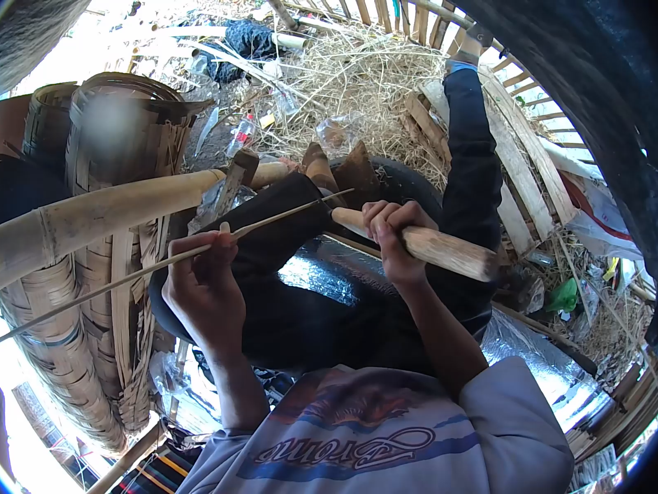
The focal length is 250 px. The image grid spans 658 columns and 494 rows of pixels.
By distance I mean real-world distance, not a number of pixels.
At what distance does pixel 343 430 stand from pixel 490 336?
476 mm

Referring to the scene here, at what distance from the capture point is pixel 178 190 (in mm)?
418

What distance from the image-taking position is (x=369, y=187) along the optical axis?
2.043ft

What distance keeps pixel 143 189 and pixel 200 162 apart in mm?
925

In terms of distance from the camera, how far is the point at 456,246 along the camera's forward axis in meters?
0.206

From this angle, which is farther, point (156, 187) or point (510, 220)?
point (510, 220)

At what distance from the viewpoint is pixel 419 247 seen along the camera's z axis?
0.237 m

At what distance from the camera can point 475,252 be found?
0.190 metres

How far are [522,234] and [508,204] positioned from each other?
102 millimetres

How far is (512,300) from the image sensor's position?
0.883 meters

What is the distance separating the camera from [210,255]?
0.699 ft

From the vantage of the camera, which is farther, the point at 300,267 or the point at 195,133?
the point at 195,133

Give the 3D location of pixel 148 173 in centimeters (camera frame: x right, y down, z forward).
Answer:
(-37.4, -15.2, 41.0)

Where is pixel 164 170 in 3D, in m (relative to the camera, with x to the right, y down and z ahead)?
(-0.369, -0.172, 0.462)

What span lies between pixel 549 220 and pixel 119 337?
1.355 meters

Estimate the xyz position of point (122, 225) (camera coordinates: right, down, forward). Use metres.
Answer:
(-0.355, -0.036, 0.328)

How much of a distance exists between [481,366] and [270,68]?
132.3 centimetres

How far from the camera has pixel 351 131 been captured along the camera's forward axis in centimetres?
87.7

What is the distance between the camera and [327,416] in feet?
0.787

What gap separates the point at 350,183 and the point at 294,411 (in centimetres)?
51.7

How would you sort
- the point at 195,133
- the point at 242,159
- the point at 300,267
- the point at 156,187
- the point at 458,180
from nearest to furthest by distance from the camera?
the point at 156,187 → the point at 458,180 → the point at 242,159 → the point at 300,267 → the point at 195,133

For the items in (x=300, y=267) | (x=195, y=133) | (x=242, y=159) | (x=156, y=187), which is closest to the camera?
(x=156, y=187)
